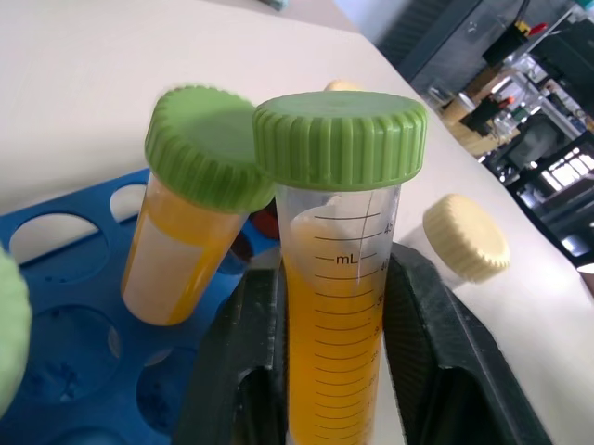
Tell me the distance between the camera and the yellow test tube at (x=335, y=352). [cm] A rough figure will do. roughly 9 cm
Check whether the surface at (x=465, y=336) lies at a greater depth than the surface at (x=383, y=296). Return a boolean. false
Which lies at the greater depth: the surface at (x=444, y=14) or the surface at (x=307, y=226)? the surface at (x=444, y=14)
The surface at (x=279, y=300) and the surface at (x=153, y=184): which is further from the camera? the surface at (x=153, y=184)
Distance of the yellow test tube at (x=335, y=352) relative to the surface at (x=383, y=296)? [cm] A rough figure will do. roughly 2 cm
